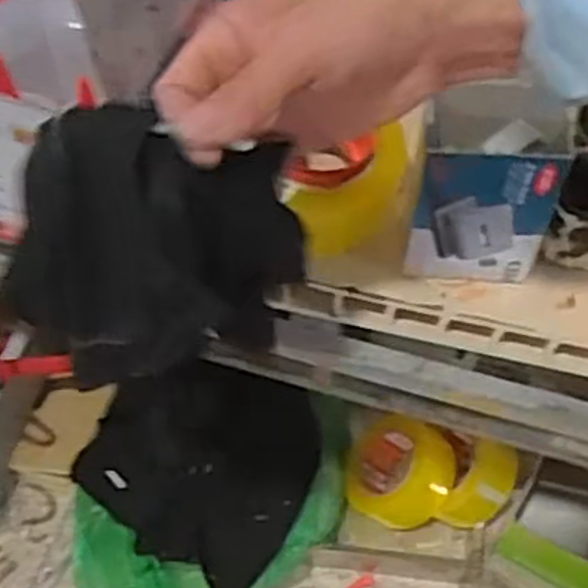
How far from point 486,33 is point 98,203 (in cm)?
17.8

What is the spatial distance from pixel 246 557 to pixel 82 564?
0.200 metres

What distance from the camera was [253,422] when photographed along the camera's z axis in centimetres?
97.0

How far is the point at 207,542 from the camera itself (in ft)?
3.076

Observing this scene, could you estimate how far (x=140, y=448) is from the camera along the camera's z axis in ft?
3.180

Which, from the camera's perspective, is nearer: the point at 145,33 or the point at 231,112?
the point at 231,112

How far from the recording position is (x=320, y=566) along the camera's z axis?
1041 millimetres

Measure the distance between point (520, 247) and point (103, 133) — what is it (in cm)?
32.1

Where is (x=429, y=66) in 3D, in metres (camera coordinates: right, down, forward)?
(0.057, -0.096, 0.401)

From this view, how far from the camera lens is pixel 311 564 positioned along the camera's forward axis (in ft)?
3.418

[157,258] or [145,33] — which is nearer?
[157,258]

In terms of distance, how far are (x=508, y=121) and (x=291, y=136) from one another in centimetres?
22.3

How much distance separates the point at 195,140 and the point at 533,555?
741mm

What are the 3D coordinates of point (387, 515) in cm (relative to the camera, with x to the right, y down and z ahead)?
(10.6, 24.9, 101.5)

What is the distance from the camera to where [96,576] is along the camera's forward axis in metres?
1.002

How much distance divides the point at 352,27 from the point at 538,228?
254 millimetres

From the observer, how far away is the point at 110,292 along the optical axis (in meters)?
0.445

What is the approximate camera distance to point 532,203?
1.879 feet

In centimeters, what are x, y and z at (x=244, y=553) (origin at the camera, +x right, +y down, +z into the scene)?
(-5.1, 26.9, 93.6)

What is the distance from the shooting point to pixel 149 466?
0.967m
